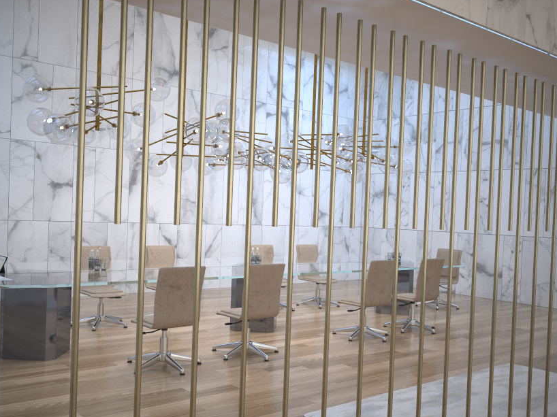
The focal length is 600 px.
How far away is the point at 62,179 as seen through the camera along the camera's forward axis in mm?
9729

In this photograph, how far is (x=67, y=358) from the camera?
19.3 feet

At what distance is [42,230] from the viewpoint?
953 centimetres

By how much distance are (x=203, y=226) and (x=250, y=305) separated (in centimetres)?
552

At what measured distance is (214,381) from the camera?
5.33 meters

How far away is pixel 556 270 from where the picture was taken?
1079 centimetres

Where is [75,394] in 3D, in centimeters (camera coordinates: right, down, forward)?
(-69, 63, 201)

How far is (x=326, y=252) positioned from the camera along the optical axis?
1363 centimetres

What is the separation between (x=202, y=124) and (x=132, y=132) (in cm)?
855

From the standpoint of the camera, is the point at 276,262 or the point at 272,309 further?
the point at 276,262

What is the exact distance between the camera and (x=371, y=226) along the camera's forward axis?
46.3 feet

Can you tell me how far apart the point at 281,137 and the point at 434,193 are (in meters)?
5.08

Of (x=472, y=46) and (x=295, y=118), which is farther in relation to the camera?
(x=472, y=46)

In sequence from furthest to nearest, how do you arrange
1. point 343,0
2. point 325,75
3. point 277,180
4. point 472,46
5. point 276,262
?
1. point 325,75
2. point 276,262
3. point 472,46
4. point 343,0
5. point 277,180

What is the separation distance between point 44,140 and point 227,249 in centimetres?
403

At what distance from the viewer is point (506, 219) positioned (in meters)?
11.5

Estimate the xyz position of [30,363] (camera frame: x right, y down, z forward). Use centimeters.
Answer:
(-236, 148, 566)

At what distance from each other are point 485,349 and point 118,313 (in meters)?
4.90

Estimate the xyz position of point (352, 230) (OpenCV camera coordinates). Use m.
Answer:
(1.73, 0.51, 14.16)

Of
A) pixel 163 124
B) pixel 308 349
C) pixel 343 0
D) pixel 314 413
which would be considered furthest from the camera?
pixel 163 124

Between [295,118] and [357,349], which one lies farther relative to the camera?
[357,349]

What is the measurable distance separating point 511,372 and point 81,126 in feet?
10.3

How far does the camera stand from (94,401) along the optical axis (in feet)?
15.2
